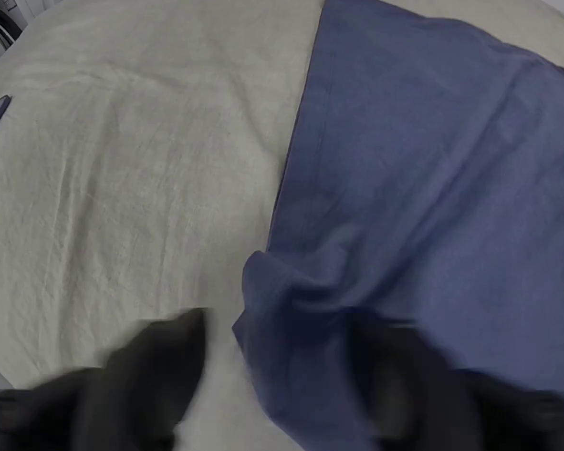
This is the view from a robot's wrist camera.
- distance camera to the spot at x=242, y=69: 0.206 m
- distance from camera to the spot at x=401, y=30: 0.230 m
- the spot at x=130, y=43 range from camera: 0.239 m
- the spot at x=160, y=15 distance from viewpoint: 0.260 m
- camera proximity the spot at x=161, y=147 vs the spot at x=351, y=12: The spot at x=161, y=147
- measured depth of the spot at x=67, y=43: 0.262 m
